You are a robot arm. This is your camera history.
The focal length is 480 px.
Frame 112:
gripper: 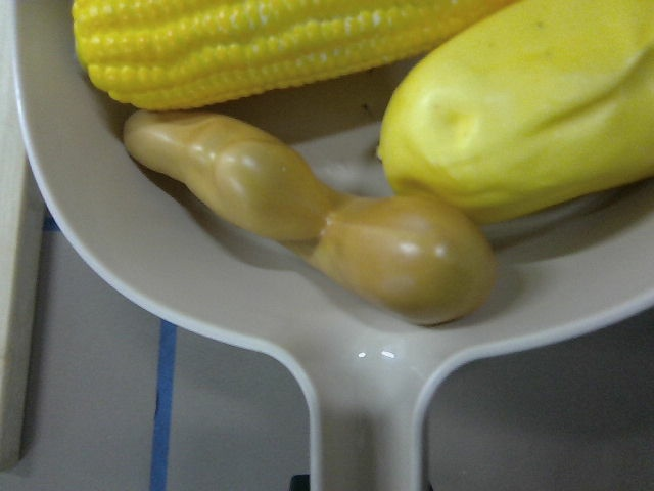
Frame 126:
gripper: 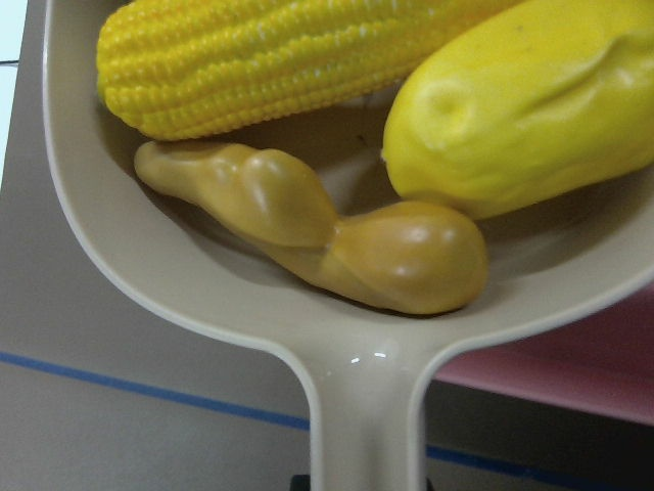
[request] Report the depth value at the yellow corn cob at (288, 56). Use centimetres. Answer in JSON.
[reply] {"answer_cm": 13.7}
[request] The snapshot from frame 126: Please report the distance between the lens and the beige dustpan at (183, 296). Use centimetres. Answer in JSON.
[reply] {"answer_cm": 14.0}
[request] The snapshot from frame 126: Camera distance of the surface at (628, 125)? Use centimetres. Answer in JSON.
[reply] {"answer_cm": 11.6}
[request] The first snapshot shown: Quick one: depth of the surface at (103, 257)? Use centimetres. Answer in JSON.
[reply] {"answer_cm": 13.7}
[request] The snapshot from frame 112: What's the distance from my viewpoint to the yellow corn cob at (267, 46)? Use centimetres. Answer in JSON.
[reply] {"answer_cm": 14.4}
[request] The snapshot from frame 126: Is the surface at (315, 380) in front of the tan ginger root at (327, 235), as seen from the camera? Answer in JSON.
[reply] {"answer": true}
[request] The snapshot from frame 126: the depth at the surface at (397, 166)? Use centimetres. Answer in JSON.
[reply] {"answer_cm": 13.6}
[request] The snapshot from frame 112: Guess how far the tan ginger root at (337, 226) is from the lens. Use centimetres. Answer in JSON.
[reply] {"answer_cm": 14.3}
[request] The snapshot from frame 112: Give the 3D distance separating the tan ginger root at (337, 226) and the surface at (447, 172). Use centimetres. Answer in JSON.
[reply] {"answer_cm": 3.5}
